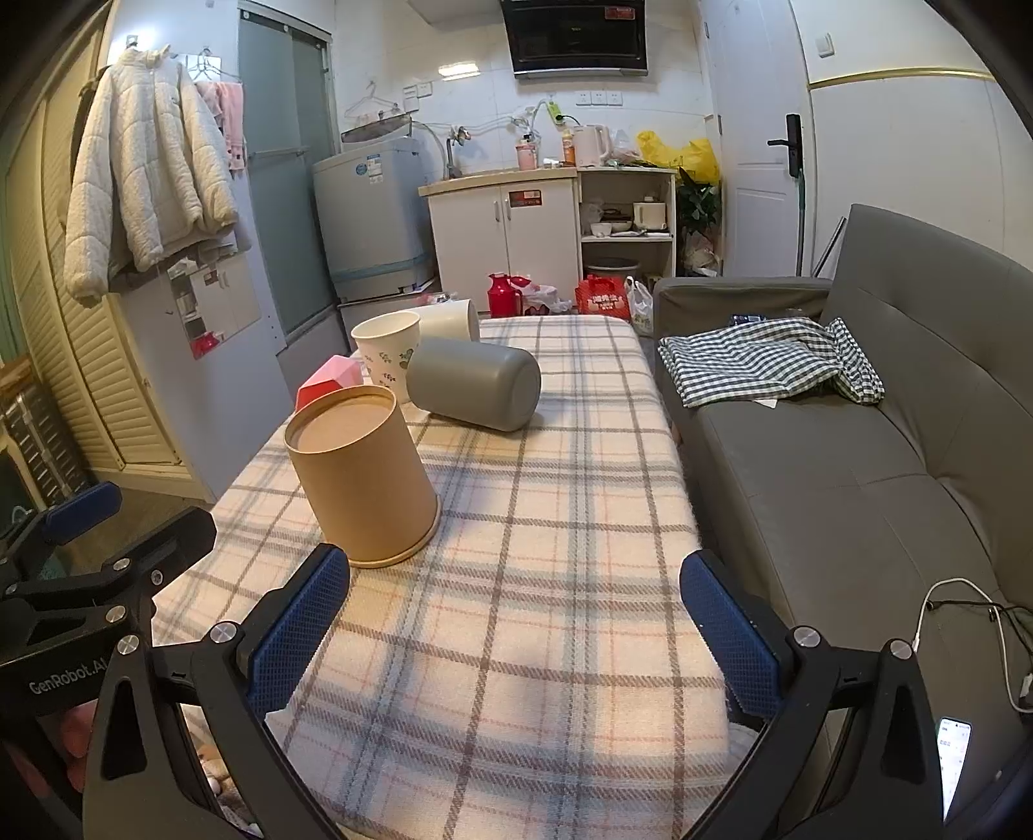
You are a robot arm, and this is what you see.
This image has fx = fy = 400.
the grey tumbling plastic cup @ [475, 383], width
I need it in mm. ~67 mm.
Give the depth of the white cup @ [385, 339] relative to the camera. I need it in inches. ~14.1 in.
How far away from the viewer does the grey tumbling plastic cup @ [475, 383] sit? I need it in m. ~0.312 m.
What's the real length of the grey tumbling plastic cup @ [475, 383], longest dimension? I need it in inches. ~4.6 in.
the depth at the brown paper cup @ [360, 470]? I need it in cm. ~20.3 cm.
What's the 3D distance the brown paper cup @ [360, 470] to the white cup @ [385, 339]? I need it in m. ~0.194 m.
